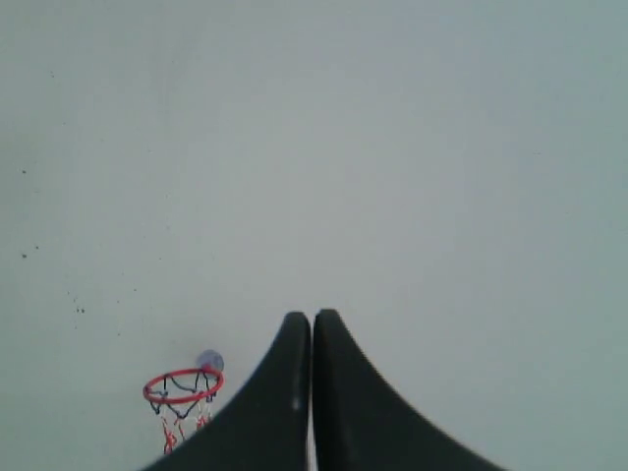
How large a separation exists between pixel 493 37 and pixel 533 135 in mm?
139

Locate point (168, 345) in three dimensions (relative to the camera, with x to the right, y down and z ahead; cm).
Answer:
(-21.7, 16.4, 73.4)

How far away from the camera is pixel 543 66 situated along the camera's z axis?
62.9cm

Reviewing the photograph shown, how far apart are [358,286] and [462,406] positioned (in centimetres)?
20.5

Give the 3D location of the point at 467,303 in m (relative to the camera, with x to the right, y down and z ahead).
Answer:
(0.204, 0.090, 0.653)

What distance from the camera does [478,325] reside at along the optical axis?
65.0 cm

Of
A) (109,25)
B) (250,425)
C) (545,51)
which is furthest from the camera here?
(109,25)

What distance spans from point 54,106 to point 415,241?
0.58m

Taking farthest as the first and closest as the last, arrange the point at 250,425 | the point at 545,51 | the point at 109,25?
1. the point at 109,25
2. the point at 545,51
3. the point at 250,425

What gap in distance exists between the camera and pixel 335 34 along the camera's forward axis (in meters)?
0.68

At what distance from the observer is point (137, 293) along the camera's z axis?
2.410ft

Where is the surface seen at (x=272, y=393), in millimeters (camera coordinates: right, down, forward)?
(-7, 26, 80)

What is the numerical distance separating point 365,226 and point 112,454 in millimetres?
516

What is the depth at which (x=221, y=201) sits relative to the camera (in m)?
0.71

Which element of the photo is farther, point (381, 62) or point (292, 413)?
point (381, 62)

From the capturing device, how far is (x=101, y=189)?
2.431ft

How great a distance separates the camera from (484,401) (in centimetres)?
64.9

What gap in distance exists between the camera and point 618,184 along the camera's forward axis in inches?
24.45

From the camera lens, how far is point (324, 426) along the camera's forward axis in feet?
0.28

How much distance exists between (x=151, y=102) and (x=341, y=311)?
0.41m

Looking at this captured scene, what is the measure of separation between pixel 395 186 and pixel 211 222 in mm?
270

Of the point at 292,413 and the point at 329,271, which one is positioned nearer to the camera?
the point at 292,413

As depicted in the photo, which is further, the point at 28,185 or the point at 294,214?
the point at 28,185
